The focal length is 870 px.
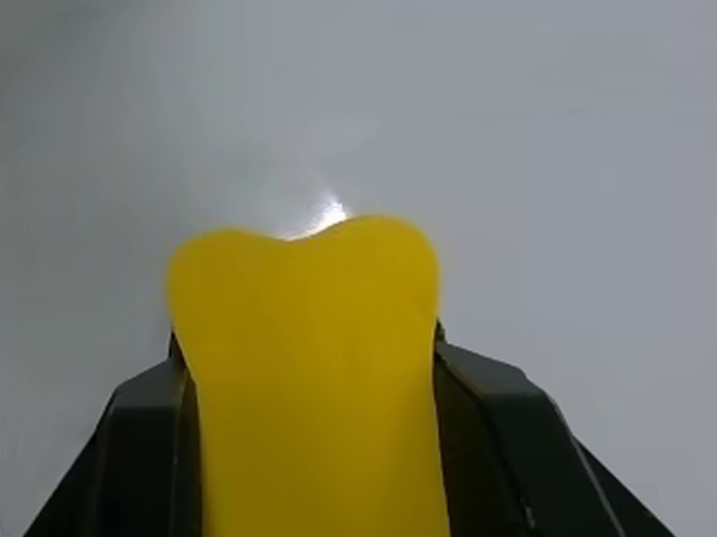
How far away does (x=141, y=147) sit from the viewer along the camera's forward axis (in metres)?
0.13

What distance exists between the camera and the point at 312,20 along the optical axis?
0.467 ft

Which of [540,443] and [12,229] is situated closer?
[540,443]

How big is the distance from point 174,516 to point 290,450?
2.0cm

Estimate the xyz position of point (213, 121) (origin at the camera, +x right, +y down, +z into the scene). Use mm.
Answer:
(-23, -23, 133)

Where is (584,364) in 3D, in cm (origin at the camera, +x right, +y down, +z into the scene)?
(2.9, 1.3, 11.6)

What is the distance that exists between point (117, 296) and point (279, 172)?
1.20 inches

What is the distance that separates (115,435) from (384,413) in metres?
0.03

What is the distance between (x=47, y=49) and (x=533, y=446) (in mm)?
106

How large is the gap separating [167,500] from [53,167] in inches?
3.05

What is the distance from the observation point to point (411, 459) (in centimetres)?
8.7

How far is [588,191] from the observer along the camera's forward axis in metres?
0.13

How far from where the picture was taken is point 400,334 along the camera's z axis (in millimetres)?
94

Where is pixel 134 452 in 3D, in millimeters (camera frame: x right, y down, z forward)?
(-19, 16, 73)

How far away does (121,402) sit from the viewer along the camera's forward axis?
81 mm

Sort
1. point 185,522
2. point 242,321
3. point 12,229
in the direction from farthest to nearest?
point 12,229 > point 242,321 > point 185,522

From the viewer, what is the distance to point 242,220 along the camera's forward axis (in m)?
0.12

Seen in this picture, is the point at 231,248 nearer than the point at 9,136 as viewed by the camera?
Yes

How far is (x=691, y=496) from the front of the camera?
4.26 inches

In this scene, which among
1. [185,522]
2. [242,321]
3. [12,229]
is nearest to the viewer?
[185,522]

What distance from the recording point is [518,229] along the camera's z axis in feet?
0.41

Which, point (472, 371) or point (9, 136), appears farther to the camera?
point (9, 136)
